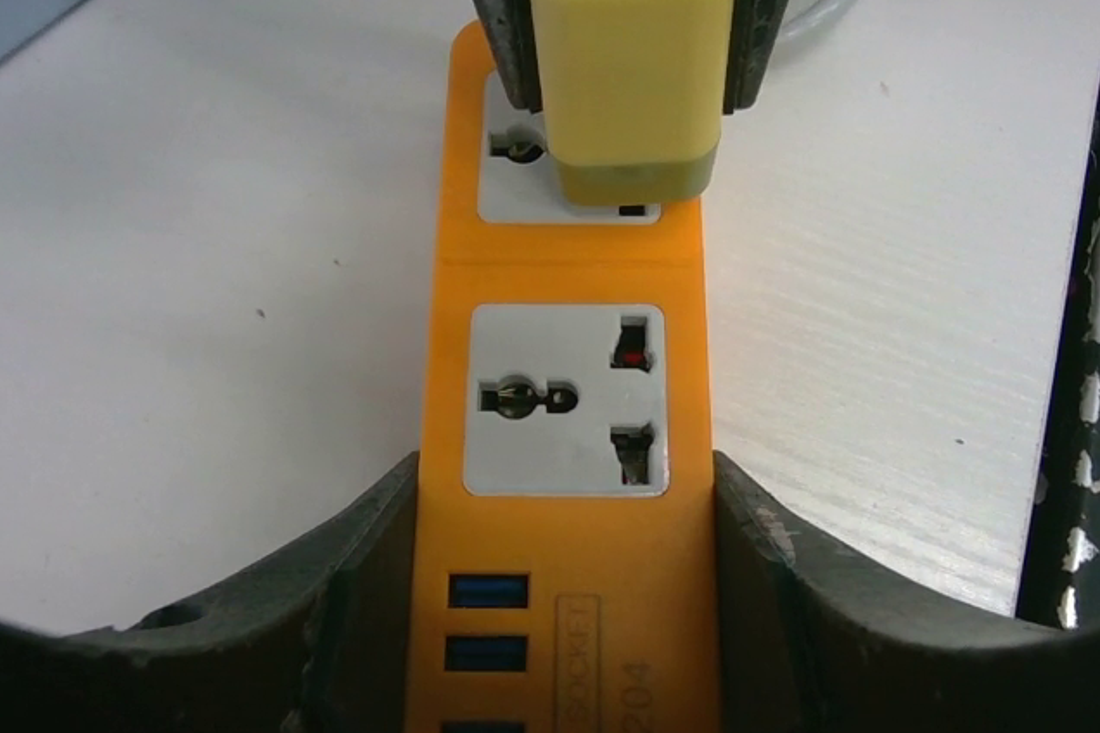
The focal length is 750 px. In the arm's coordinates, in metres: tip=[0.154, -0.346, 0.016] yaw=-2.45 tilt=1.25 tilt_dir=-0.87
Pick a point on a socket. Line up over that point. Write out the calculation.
Socket: pixel (569, 363)
Where the gripper would land: (569, 467)
Error right in the picture: about 0.002 m
Error up in the picture: about 0.010 m
Picture right, in the arm's axes = (cos(yaw), sin(yaw)) = (cos(-2.45), sin(-2.45)) = (-0.770, -0.638)
Picture up, in the arm's axes = (-sin(yaw), cos(yaw)) = (0.638, -0.770)
Move = error right * picture right + error up * picture up = 0.002 * (-0.770, -0.638) + 0.010 * (0.638, -0.770) = (0.005, -0.009) m
New position = tip + move = (0.154, -0.346) + (0.005, -0.009) = (0.159, -0.355) m
Length of the move = sqrt(0.005^2 + (-0.009)^2) = 0.010 m
Lined up before the move (within 0.02 m)? 0.010 < 0.02, so yes
